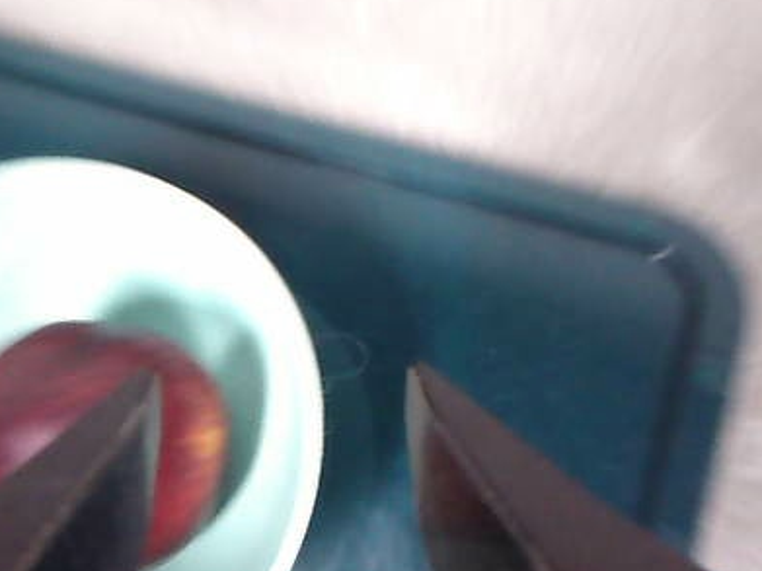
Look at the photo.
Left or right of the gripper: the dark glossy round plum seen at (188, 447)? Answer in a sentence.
With respect to the fingers, the dark glossy round plum seen at (188, 447) is located on the left.
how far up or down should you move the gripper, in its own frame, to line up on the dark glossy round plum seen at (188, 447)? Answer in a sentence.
For the arm to point straight at the dark glossy round plum seen at (188, 447), its up/down shift in the gripper frame is 5.4 cm down.
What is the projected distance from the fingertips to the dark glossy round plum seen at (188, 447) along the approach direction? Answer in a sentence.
The gripper's remaining advance to be level with the dark glossy round plum seen at (188, 447) is 5.9 cm.
